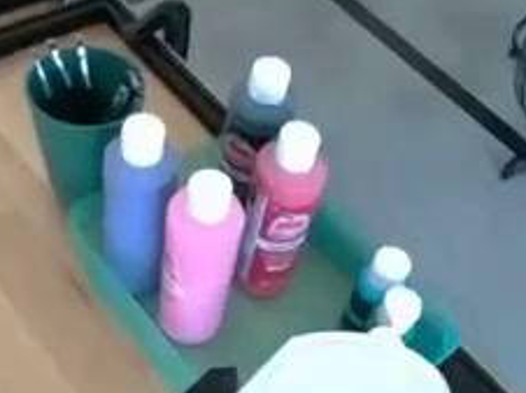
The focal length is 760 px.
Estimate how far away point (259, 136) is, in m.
0.552
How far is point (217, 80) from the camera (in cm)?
195.7
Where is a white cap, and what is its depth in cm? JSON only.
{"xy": [271, 70], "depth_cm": 52.8}
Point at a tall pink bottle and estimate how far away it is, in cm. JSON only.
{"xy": [205, 212], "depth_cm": 46.8}
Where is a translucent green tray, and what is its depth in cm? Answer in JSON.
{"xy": [261, 324], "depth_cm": 60.5}
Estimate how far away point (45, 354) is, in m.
0.558
